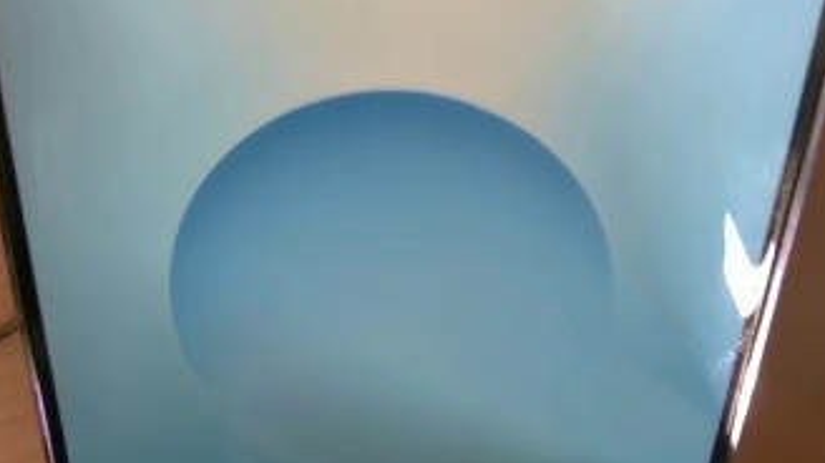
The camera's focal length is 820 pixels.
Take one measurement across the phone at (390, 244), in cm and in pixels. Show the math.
True size ≈ 7.2 cm
Opposite edges: (8, 244), (788, 244)
Size in the image = 788 - 8 = 780 px
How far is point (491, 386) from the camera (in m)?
0.081
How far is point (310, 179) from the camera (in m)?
0.074
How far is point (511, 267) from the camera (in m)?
0.076
